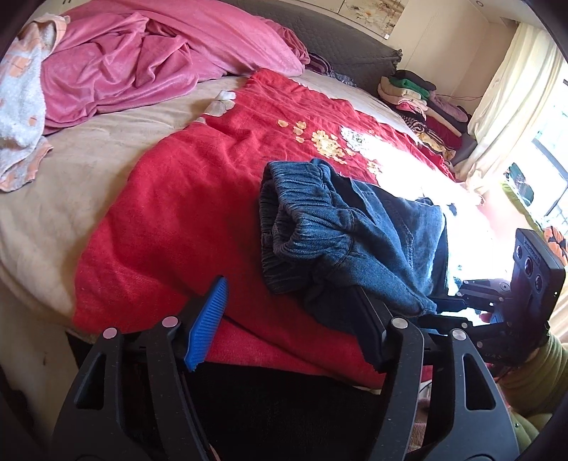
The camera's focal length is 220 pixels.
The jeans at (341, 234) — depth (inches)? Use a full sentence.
The z-distance from the camera to the jeans at (341, 234) is 5.0 inches.
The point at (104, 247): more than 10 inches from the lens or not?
No
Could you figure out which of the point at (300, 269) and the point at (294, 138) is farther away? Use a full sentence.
Of the point at (300, 269) and the point at (294, 138), the camera is farther from the point at (294, 138).
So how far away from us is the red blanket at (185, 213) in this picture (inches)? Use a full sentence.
From where the picture was taken, the red blanket at (185, 213) is about 6.3 inches away.
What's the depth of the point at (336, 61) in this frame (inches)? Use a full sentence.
From the lens, the point at (336, 61) is about 60.8 inches away.
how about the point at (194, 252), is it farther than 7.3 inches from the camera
No
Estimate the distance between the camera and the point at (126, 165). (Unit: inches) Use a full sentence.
The photo places the point at (126, 165) at a depth of 7.2 inches.
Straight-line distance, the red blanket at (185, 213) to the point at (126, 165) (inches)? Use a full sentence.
The red blanket at (185, 213) and the point at (126, 165) sit about 4.3 inches from each other.
